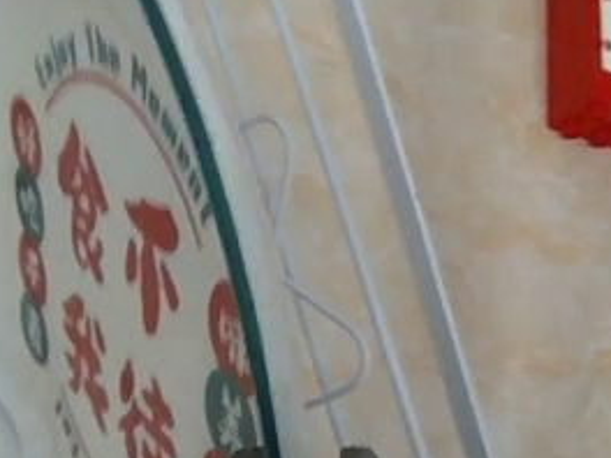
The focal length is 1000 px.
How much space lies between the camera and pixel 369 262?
38.6 cm

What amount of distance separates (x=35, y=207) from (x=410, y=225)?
0.206m

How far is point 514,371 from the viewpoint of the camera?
1.306 feet

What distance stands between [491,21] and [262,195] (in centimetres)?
14.7

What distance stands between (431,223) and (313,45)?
0.278 ft

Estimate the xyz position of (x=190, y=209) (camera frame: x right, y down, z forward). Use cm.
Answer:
(-1.8, -0.3, 16.0)

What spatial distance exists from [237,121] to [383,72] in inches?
2.93

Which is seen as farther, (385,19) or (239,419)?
(385,19)

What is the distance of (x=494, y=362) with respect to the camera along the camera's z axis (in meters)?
0.395

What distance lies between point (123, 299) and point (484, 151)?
0.265 metres

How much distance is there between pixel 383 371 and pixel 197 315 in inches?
8.50

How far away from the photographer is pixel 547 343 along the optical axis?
409 millimetres

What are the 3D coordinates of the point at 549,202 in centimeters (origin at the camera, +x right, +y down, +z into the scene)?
(10.6, -1.1, 43.3)

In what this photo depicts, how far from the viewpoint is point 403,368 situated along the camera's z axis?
378mm

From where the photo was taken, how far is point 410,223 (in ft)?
1.297

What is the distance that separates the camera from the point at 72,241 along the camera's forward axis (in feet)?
0.670

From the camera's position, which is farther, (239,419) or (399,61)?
(399,61)

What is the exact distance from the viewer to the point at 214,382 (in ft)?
0.548

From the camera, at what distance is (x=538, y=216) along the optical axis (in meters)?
0.428

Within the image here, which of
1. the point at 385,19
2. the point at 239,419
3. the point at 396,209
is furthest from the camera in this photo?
the point at 385,19

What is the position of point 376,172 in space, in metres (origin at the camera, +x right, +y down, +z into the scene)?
(0.028, -0.022, 0.401)

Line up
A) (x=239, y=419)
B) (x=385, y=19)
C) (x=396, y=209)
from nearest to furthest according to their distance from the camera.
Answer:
(x=239, y=419), (x=396, y=209), (x=385, y=19)

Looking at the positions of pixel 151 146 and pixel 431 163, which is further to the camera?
pixel 431 163
